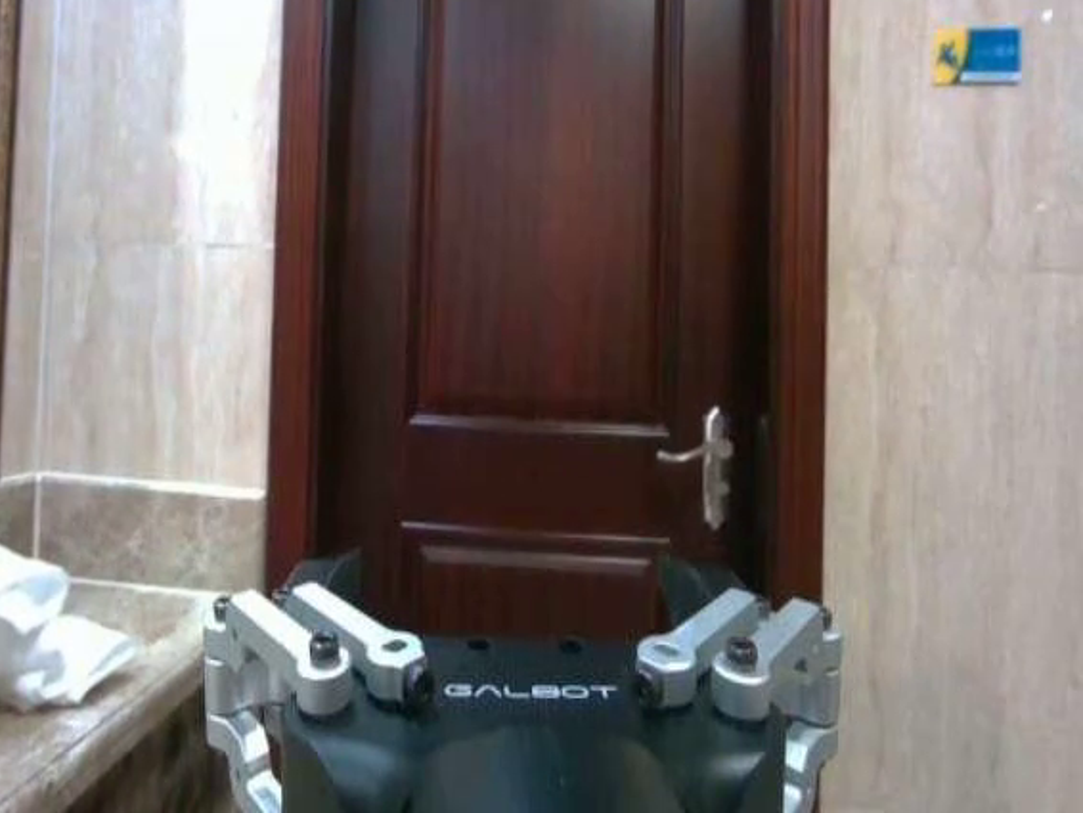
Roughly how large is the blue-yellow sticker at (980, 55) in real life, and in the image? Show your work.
Actual size ~ 11.3 cm
Edge pixels: (935, 57), (1020, 55)
Apparent size = sqrt((1020 - 935)**2 + (57 - 55)**2) = 85 px
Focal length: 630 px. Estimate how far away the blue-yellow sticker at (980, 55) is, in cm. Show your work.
Depth = focal length * actual size / apparent size = 630 * 11.3 / 85 = 83.8 cm
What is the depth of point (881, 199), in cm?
87.3
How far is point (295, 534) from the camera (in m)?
0.903
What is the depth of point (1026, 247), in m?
0.857
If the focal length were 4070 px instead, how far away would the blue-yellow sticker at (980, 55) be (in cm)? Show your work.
Depth = focal length * actual size / apparent size = 4070 * 11.3 / 85 = 541.1 cm
